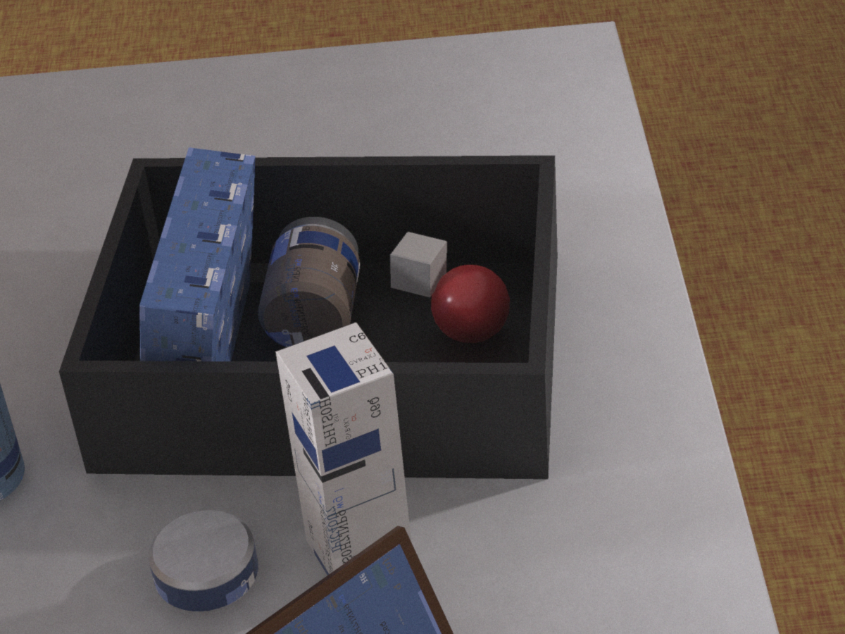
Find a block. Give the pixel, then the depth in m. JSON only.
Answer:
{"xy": [418, 264], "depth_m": 1.602}

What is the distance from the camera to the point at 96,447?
5.037 ft

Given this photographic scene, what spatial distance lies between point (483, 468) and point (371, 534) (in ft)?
0.476

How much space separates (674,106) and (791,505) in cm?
105.6

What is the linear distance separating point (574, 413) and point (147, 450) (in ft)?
1.217

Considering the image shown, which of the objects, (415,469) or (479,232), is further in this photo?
(479,232)

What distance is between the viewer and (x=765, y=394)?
283.5cm

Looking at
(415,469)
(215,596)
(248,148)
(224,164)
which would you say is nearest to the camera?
(215,596)

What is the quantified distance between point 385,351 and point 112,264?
260 millimetres

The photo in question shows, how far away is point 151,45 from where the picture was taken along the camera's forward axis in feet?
12.329

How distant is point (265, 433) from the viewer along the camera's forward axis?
1.507 meters

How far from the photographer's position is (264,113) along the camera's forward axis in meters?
1.964

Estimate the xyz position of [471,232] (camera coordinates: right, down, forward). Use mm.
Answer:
(47, -80, 1713)

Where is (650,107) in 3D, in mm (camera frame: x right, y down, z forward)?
(439, -404, 3460)

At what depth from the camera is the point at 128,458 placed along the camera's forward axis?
1.541 metres

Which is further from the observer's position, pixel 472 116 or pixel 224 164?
pixel 472 116

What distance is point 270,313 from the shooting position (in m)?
1.620

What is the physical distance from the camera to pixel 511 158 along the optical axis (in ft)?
5.457
